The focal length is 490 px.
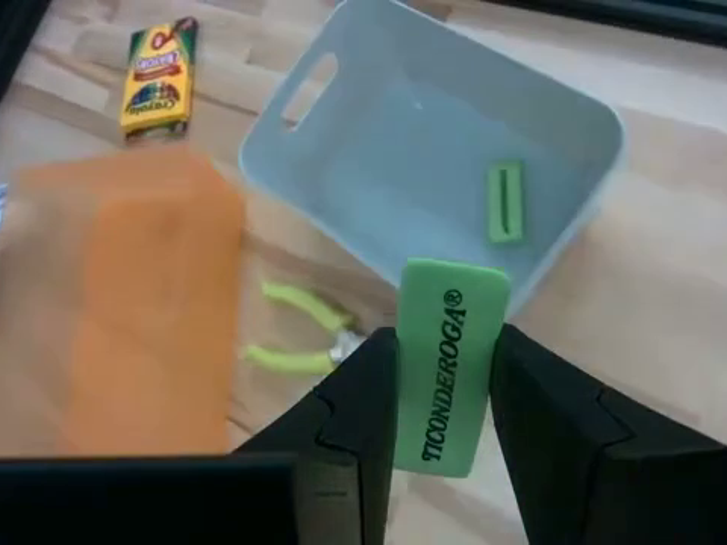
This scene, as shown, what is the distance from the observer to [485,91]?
1.046 feet

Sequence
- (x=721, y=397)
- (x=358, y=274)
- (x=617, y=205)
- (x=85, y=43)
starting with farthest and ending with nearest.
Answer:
1. (x=85, y=43)
2. (x=358, y=274)
3. (x=617, y=205)
4. (x=721, y=397)

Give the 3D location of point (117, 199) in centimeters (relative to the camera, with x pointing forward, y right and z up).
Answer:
(45.8, -21.6, 6.5)

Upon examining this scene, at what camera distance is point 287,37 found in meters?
0.425

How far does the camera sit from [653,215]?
0.942 ft

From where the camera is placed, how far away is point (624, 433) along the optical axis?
0.060 metres

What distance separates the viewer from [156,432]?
396 millimetres

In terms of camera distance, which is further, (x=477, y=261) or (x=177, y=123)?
(x=177, y=123)

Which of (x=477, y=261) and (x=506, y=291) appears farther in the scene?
(x=477, y=261)

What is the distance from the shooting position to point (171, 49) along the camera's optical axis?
0.462 metres

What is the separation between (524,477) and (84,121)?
1.784 feet

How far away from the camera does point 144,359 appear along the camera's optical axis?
0.416 m

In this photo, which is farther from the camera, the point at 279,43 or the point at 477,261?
the point at 279,43

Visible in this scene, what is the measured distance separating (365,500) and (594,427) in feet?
0.102

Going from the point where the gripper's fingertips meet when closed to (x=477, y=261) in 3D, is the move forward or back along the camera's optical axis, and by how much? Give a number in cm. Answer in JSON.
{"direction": "forward", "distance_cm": 21.4}

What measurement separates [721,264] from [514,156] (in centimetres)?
14.0

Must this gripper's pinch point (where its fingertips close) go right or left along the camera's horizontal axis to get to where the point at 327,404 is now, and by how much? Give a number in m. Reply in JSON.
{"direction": "left", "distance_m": 0.025}

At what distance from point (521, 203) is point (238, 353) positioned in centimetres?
23.1

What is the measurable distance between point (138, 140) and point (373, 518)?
0.472m

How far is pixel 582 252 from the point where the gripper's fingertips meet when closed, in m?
0.227

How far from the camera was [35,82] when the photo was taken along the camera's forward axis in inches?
21.36

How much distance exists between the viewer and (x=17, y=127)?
1.770 ft

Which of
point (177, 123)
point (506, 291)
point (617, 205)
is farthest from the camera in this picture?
point (177, 123)

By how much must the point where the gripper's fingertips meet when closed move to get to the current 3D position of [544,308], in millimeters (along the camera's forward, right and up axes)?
(195, 93, -4)

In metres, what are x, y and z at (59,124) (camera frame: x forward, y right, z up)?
(0.515, -0.298, 0.146)

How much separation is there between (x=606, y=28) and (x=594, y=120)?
4.40 inches

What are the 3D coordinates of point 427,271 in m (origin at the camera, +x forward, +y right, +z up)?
(0.100, 0.013, 0.000)
